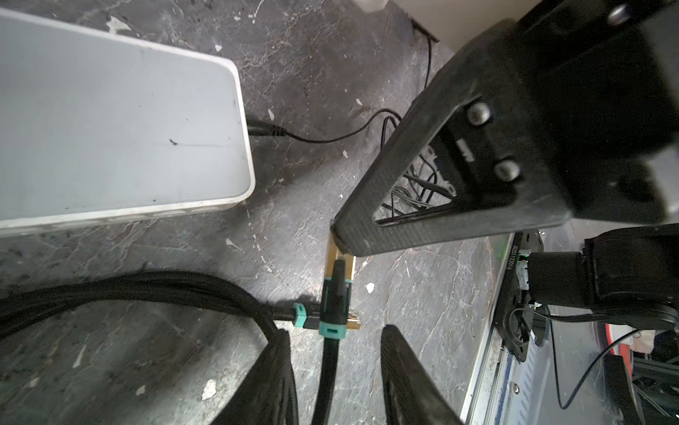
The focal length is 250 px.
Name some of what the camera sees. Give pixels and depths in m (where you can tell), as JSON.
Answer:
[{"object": "power lead", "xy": [328, 139], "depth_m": 0.184}, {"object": "plug", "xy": [336, 300], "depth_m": 0.100}, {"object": "black cable", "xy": [324, 380]}]

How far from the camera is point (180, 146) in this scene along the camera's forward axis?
0.104 metres

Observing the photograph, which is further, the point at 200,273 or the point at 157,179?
the point at 200,273

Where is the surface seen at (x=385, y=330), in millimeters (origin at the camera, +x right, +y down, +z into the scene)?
(17, 40, 92)

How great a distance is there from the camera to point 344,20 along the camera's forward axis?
0.214 metres

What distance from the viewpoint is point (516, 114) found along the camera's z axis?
8.1 cm

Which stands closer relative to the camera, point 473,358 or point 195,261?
point 195,261

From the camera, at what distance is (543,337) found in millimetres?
366

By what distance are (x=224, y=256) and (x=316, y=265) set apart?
0.188 ft

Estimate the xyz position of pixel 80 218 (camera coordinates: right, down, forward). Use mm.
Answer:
(-90, 2, 85)

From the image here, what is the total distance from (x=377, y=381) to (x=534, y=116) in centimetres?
17.7

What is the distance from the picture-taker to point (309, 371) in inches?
5.94

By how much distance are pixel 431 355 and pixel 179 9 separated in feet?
0.958

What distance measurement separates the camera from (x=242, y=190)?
4.60 inches

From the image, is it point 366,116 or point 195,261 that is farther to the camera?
point 366,116

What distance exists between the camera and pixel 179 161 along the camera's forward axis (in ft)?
0.340

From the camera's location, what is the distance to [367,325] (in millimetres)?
183

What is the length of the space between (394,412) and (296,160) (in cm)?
13.3
